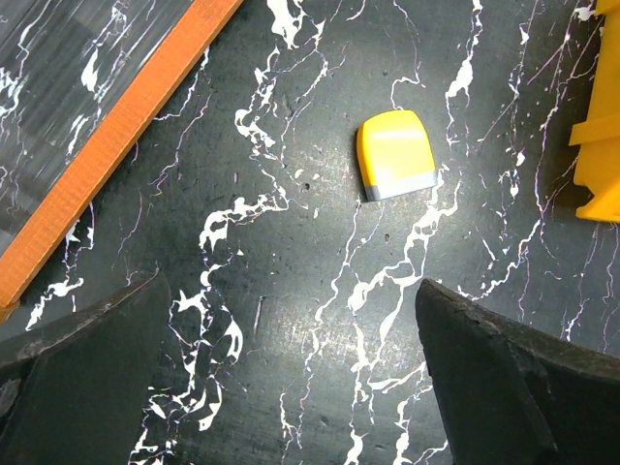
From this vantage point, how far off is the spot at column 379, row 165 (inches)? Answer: 10
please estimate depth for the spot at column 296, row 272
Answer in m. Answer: 0.28
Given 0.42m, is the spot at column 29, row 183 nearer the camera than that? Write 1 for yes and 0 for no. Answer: 1
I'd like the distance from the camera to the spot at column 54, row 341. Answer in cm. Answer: 9
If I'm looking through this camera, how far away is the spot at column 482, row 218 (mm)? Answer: 294
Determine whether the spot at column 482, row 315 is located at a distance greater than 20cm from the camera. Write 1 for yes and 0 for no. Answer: 0
